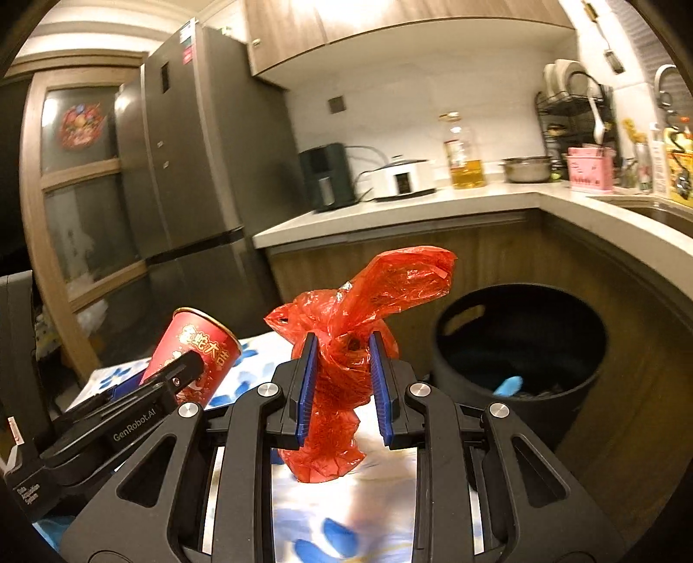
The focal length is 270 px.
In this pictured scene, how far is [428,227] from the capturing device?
759 mm

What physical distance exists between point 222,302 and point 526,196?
1.109 meters

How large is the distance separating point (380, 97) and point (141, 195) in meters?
1.238

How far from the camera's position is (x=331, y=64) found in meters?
0.969

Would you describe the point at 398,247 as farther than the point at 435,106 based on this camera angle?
No

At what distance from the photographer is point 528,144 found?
951 millimetres

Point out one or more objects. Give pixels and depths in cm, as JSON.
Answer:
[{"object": "red plastic bag", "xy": [347, 347], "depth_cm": 11.9}]

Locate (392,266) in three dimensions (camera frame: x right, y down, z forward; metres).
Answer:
(0.023, -0.004, 0.122)

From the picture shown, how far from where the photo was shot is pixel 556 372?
279 millimetres

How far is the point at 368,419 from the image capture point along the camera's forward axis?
0.277 metres

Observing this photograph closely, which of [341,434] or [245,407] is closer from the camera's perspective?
[245,407]

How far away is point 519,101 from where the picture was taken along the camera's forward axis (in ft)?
2.872

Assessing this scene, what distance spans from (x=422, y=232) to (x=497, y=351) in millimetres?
483

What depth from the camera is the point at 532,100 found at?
2.758 ft

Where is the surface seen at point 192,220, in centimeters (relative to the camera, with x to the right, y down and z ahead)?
(-56.0, -20.3, 84.8)

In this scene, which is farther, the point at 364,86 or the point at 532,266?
the point at 364,86

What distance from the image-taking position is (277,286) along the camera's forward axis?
101.1 cm

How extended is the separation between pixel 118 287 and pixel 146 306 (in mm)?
219
